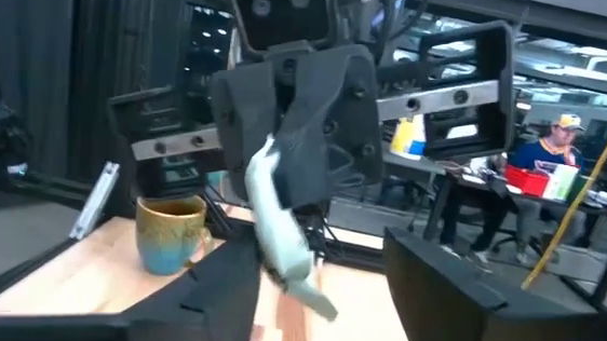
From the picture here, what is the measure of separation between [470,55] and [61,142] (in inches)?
109.67

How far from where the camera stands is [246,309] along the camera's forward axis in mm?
85

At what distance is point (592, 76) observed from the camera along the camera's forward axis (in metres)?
3.534

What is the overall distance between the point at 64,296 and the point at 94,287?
1.45 inches

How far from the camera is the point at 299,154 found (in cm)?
10.3

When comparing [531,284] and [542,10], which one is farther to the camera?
[542,10]

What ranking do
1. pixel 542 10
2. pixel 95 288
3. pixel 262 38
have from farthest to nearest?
pixel 542 10, pixel 95 288, pixel 262 38

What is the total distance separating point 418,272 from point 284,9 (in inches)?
5.40

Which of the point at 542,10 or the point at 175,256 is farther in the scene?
the point at 542,10

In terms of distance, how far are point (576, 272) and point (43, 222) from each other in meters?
3.959

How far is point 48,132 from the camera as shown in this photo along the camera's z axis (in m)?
2.252

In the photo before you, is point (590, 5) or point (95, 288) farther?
point (590, 5)

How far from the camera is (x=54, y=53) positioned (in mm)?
2123

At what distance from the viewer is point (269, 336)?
455 mm

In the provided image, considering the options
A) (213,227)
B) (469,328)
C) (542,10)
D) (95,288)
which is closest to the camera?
(469,328)

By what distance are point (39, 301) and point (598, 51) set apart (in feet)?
15.094

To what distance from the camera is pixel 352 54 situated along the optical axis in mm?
140

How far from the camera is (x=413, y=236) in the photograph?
9.6 cm

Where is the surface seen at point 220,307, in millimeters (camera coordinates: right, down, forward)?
(-15, 25, 64)

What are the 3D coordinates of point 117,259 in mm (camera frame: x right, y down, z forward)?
(-297, 142, 544)

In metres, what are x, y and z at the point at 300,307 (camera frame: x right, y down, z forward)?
(-0.004, 0.210, 0.532)

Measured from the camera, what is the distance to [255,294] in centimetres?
9.6

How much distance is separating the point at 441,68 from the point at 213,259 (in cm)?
13.5
